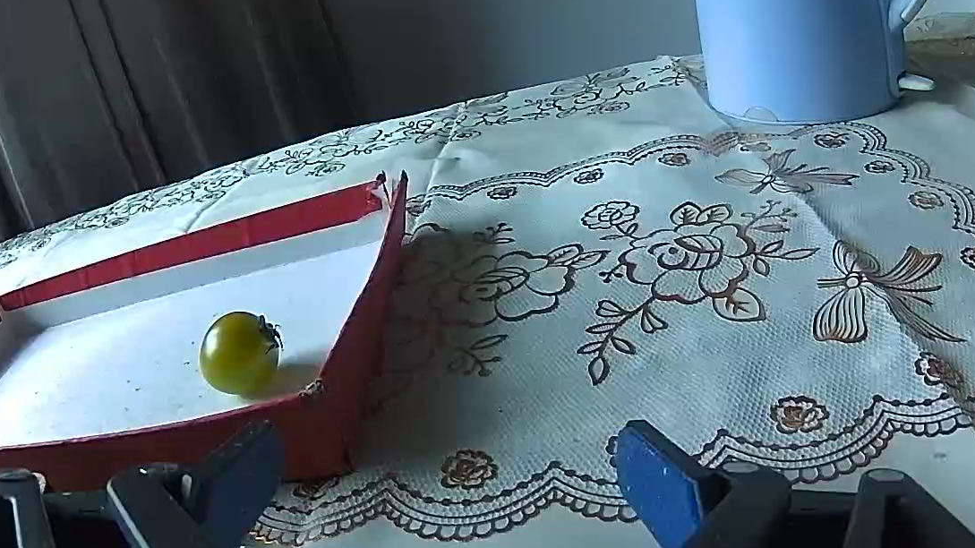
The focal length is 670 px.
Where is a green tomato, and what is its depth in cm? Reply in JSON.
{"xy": [240, 347], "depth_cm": 26.2}
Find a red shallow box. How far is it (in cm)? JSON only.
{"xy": [76, 380], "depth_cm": 33.1}
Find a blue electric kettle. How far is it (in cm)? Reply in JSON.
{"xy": [802, 8], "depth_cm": 35.3}
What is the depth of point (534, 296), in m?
0.284
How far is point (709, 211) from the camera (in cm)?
31.1
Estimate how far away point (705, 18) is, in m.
0.424
